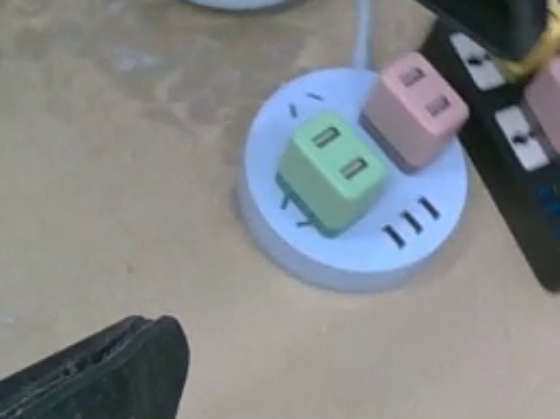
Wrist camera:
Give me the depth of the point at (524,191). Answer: 0.46 m
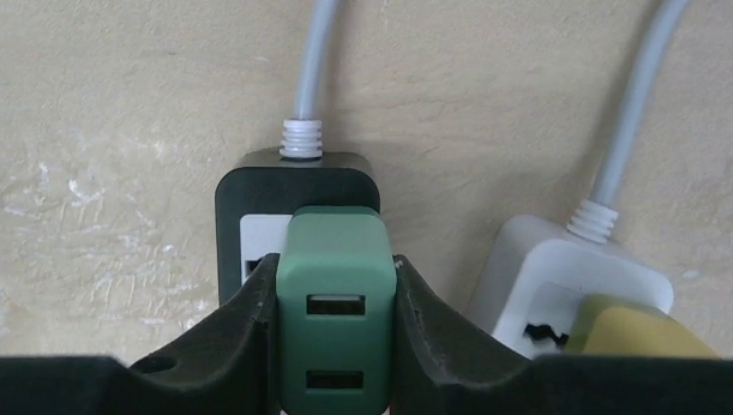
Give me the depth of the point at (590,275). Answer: 0.16 m
